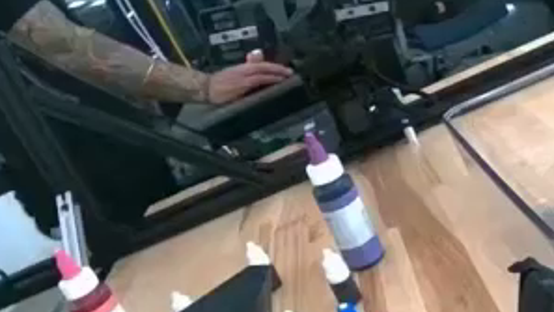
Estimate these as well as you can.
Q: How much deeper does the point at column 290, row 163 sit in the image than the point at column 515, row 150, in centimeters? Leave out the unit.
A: 23.2
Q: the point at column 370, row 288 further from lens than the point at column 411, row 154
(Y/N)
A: N
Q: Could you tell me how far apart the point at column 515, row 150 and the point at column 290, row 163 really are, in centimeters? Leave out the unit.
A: 30.4
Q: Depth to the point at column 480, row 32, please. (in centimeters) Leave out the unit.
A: 185.3
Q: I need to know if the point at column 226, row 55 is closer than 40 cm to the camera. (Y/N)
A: N
